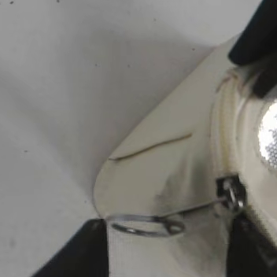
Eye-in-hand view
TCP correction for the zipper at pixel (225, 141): Right: 0.018 m / up: 0.034 m
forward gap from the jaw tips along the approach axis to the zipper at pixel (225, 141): 0.012 m
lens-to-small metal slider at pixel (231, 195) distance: 0.116 m
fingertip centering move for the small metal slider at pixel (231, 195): Right: 0.019 m / up: 0.020 m
